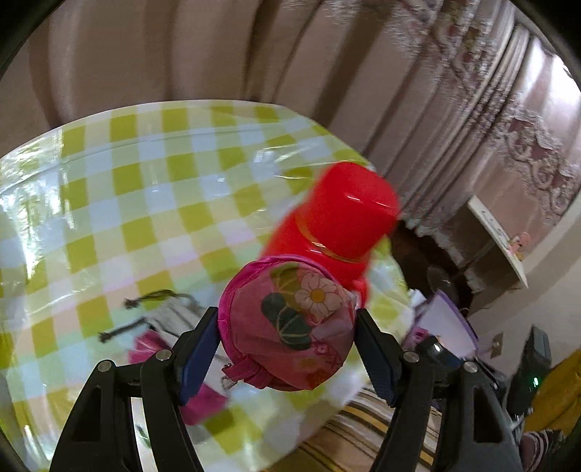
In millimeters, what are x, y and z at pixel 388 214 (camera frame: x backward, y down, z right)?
(-182, -31, 89)

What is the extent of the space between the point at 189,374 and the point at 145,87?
19.71 inches

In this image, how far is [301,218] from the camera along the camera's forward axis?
0.713 ft

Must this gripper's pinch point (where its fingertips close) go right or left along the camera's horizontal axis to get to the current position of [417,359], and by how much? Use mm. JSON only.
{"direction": "right", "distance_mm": 50}

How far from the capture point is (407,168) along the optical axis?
3.179 ft

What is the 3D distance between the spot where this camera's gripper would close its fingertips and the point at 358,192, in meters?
0.113

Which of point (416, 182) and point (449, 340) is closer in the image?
point (449, 340)

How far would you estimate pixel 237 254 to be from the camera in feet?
1.219

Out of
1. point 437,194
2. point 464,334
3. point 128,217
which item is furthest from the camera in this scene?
point 437,194

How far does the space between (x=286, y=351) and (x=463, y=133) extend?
1825mm

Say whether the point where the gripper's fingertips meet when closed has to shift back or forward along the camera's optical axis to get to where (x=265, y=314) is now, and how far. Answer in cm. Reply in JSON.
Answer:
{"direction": "back", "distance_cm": 3.5}

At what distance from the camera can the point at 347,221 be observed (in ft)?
0.600

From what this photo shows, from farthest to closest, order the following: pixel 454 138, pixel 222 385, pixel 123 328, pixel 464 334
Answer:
pixel 454 138, pixel 464 334, pixel 123 328, pixel 222 385

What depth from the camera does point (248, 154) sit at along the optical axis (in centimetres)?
44.7

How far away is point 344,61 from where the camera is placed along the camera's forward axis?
1.458ft

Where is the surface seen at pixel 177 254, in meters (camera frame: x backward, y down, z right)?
(-0.332, 0.007, -0.178)

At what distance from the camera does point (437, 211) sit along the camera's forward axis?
150.7 cm

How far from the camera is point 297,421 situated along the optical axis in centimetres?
23.4

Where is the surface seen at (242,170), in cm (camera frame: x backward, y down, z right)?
(-44.1, -16.7, -9.4)

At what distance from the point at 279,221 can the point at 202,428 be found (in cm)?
37.8

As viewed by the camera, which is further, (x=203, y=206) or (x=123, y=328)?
(x=203, y=206)

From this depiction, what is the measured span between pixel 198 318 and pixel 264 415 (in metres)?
0.153

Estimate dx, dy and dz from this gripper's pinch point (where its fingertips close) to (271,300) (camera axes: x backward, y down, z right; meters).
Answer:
(0.033, -0.012, -0.007)

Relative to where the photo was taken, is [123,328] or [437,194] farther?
[437,194]

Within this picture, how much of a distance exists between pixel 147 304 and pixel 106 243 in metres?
0.133

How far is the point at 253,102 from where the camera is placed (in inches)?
18.26

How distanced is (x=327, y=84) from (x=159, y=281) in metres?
0.631
